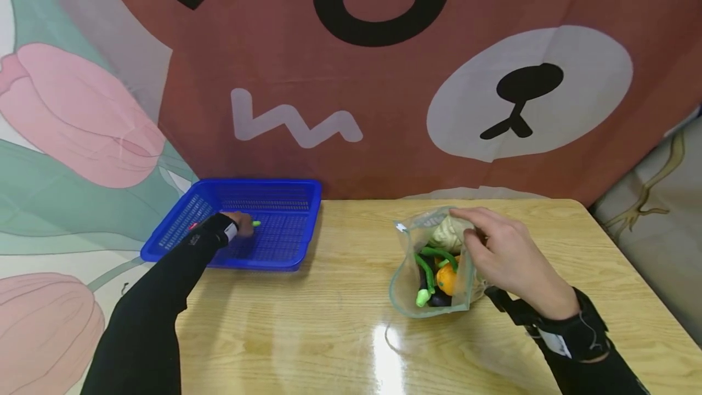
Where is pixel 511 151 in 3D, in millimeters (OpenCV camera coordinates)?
(355, -113, 564)

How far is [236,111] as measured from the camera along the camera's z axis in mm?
547

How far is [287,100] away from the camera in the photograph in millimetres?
494

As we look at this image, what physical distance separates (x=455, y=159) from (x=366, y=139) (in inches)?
8.39

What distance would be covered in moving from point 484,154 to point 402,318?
1.377ft

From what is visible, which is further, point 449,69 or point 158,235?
point 158,235

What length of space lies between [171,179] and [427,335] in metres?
0.67

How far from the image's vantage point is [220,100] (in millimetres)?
535

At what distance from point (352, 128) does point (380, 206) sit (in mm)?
286

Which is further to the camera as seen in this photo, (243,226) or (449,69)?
(243,226)

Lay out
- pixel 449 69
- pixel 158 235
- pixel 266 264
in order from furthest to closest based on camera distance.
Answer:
pixel 158 235 > pixel 266 264 > pixel 449 69

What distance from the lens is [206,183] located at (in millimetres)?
679

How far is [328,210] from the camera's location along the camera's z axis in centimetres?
72.2

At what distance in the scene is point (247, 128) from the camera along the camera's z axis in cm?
57.1

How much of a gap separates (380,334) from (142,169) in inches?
23.78

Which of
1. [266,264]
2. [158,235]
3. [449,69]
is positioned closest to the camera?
[449,69]

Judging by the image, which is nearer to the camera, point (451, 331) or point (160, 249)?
point (451, 331)

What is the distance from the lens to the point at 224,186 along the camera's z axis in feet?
2.23

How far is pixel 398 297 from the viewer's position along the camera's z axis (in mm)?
397

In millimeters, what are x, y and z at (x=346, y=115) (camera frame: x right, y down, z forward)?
(-4, -177, 503)

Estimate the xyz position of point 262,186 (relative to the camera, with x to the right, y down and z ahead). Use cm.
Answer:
(-22.3, -3.3, 67.1)

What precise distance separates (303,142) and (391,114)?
19.7 centimetres

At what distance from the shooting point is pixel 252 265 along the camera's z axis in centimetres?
53.8
